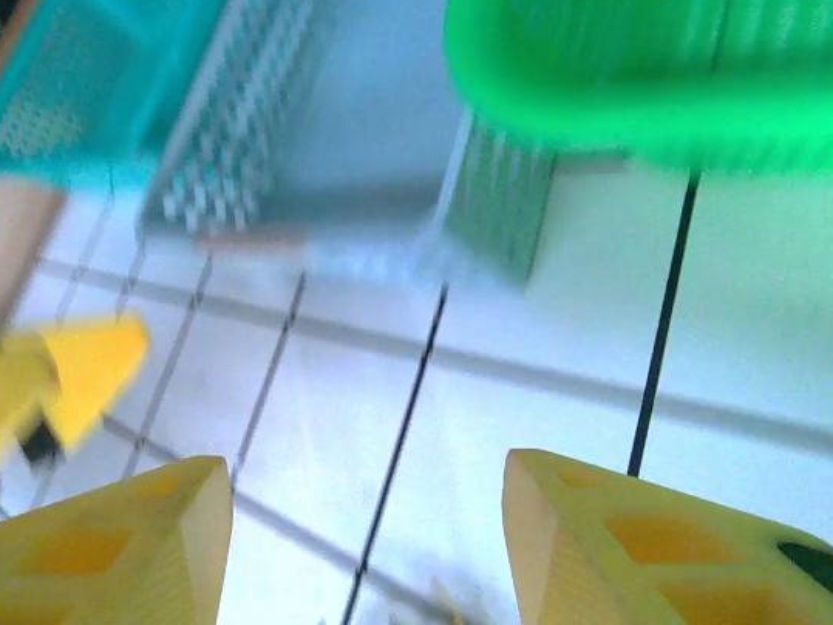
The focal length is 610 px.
To line the gripper up with the green basket @ [651, 20], it should move 5 inches to the right and 2 inches up.
From the look of it, the green basket @ [651, 20] is 11 inches from the camera.
